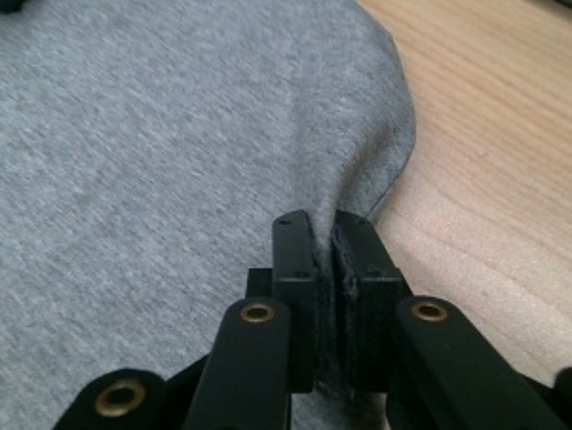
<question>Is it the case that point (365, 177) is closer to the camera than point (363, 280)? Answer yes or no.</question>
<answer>No</answer>
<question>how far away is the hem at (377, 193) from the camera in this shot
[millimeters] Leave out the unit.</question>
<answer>99</answer>
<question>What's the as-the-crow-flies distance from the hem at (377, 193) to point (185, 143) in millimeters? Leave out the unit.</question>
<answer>57</answer>
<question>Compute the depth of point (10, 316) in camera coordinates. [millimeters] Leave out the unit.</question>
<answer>99</answer>
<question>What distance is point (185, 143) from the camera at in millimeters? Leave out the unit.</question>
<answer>119</answer>
